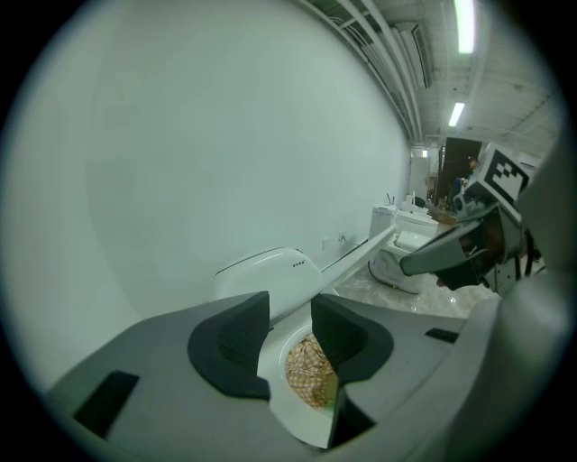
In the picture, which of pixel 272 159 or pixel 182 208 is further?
pixel 272 159

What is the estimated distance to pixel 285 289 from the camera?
0.41m

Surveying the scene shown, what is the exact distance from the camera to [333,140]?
2.789 ft

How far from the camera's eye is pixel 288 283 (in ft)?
1.37

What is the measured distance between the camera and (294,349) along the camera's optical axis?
1.005ft

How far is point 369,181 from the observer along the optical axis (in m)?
1.34

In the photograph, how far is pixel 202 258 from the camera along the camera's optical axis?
522 millimetres

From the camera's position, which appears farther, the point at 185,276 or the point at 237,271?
the point at 185,276

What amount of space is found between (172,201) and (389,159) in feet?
8.39

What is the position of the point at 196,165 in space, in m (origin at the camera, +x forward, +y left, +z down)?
(0.429, 0.354, -0.243)

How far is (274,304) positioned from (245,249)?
337 mm

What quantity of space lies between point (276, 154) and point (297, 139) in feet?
0.57

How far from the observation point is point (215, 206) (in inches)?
20.22

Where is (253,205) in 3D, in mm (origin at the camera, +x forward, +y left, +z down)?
(619, 167, -113)

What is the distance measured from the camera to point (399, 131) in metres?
2.08

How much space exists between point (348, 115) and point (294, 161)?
0.79 meters

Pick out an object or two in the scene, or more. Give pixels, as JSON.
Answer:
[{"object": "lid", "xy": [354, 260]}]

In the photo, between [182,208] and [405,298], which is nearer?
[182,208]
